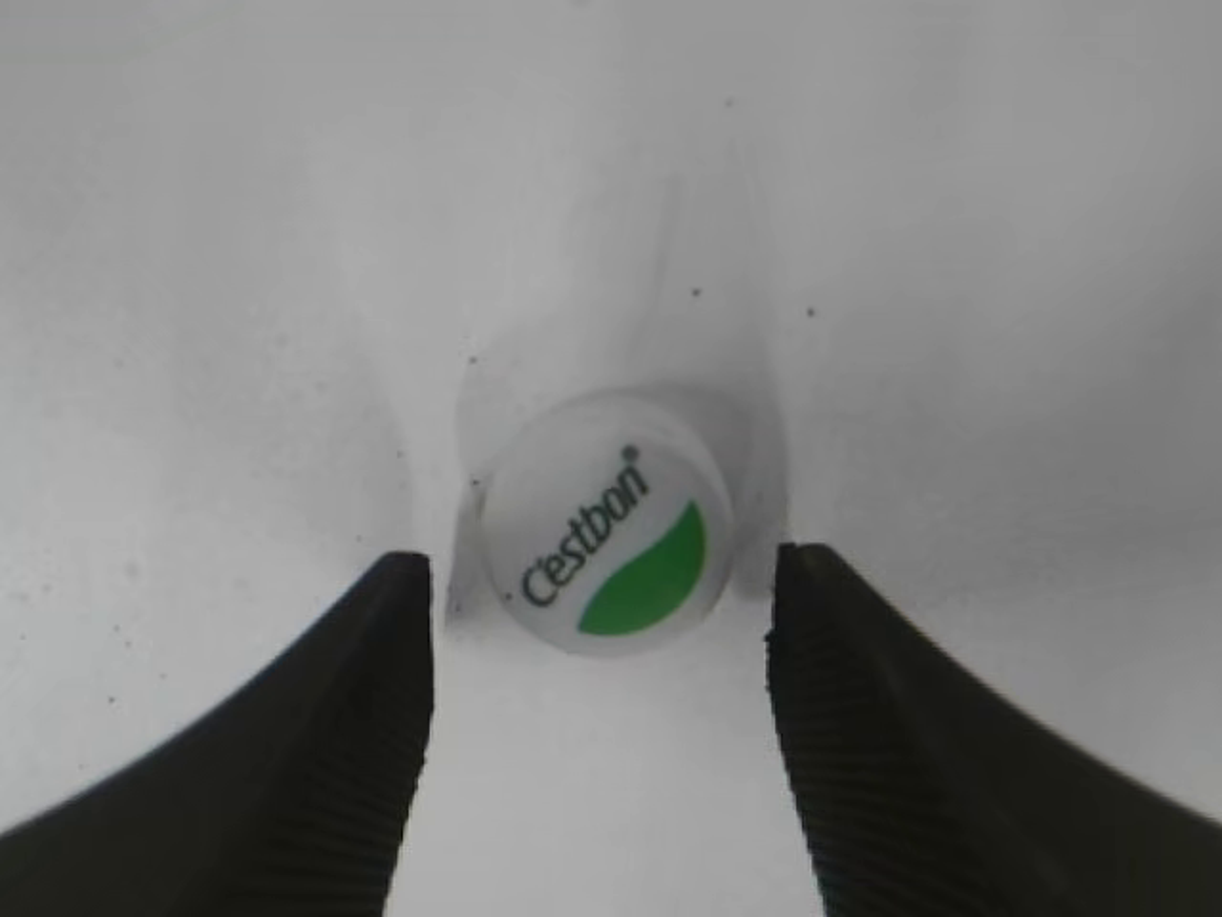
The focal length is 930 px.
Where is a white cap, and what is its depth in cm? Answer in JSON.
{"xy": [604, 516], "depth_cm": 10.4}
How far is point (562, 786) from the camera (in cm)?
13.0
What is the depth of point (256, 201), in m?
0.109
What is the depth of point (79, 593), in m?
0.123
